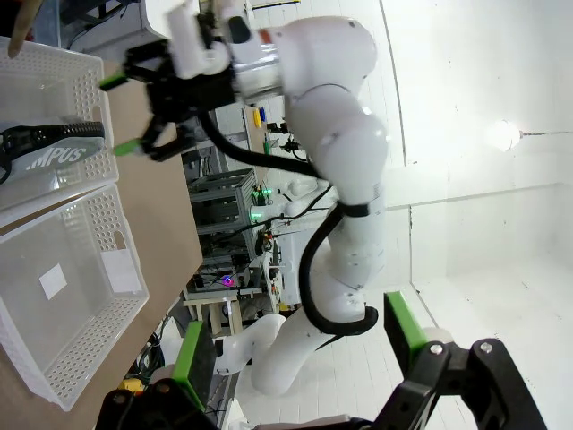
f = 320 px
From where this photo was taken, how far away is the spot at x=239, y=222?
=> roughly 2.619 m
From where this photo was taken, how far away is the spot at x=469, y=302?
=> roughly 3.568 m
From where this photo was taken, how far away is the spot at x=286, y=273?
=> roughly 2.847 m
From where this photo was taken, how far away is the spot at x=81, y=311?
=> roughly 0.432 m
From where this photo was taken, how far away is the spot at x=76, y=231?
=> roughly 0.452 m
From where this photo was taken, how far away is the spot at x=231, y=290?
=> roughly 2.957 m
